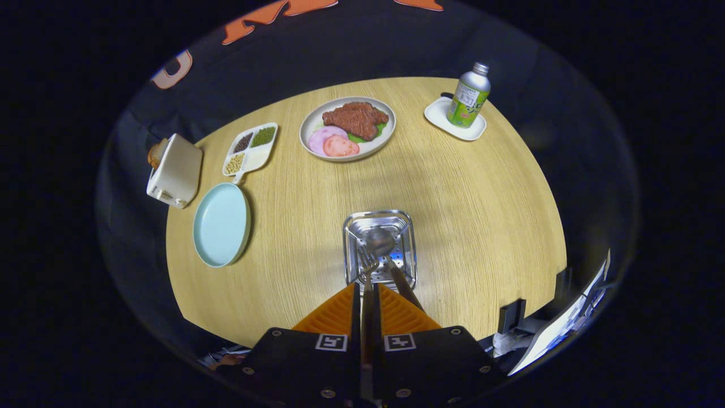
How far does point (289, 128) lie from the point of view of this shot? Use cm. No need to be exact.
40 cm
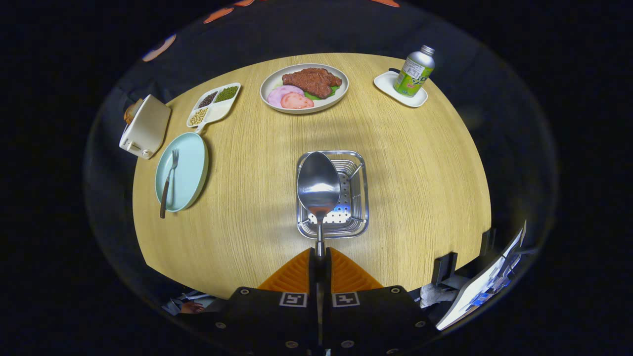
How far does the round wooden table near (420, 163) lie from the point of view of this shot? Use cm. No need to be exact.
29 cm
